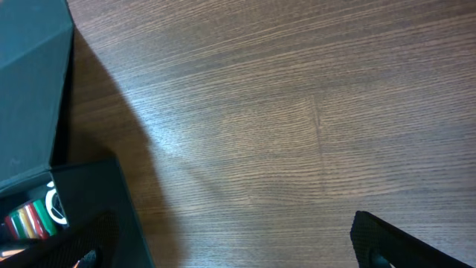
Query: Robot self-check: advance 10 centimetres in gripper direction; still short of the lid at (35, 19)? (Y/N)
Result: Y.
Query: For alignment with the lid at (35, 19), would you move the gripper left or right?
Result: Left!
